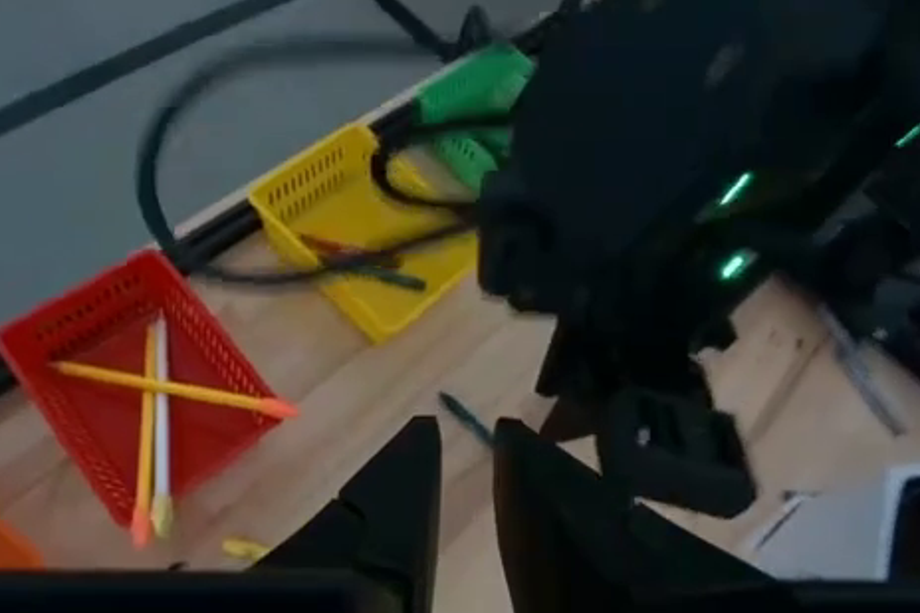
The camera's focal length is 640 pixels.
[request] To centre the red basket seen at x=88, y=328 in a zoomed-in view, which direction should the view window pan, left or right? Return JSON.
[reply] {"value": "left"}
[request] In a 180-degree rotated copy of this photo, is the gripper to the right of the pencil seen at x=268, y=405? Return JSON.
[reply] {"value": "no"}
